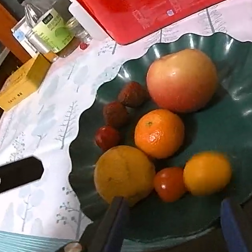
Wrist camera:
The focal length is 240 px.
Out of the small orange at (207, 174) and the big apple at (182, 81), closest to the camera is the small orange.
The z-distance from the camera to the tangerine at (160, 133) is 20 centimetres.
The distance from the camera to point (36, 200) is 33 centimetres.
